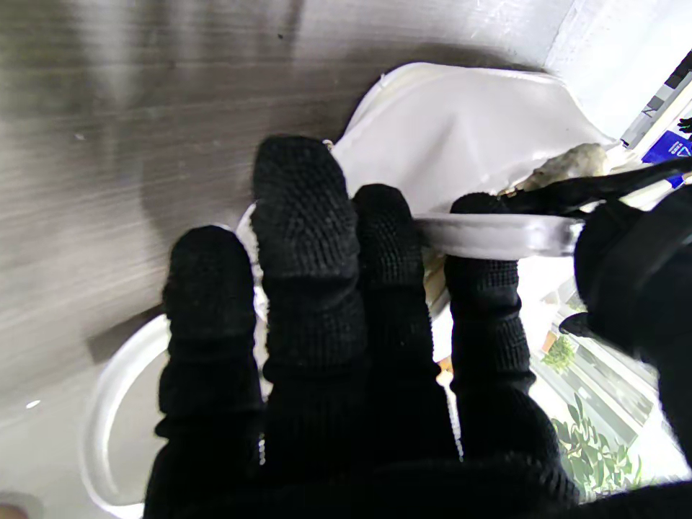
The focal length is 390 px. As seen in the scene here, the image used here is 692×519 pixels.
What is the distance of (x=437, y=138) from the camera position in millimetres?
171

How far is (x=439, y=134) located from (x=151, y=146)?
115mm

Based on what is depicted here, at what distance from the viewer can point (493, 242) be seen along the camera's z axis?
0.300ft

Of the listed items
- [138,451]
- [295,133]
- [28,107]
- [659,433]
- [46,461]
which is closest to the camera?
[28,107]

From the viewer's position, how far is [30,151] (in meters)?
0.087

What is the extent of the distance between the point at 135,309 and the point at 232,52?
9.2cm

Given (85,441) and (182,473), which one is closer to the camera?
(182,473)

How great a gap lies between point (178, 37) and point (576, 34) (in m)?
0.259

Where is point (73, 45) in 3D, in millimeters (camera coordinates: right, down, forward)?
(-52, -41, 79)

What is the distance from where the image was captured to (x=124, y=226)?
0.116 m

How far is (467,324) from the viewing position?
0.105 m

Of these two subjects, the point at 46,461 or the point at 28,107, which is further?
the point at 46,461

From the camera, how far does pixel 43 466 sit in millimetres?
171

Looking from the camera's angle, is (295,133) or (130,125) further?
(295,133)

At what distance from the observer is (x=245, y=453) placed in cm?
9.0

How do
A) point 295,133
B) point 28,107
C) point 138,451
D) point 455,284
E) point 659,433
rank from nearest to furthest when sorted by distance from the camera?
point 28,107 → point 455,284 → point 295,133 → point 138,451 → point 659,433

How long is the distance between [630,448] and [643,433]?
7.1 cm

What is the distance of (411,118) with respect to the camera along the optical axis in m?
0.163

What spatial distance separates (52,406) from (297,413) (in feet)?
0.416

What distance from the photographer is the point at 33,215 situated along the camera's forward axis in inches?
3.84

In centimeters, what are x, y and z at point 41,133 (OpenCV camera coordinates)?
(-6.2, -2.6, 8.6)

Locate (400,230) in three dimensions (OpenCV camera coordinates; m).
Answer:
(0.013, -0.007, 0.088)
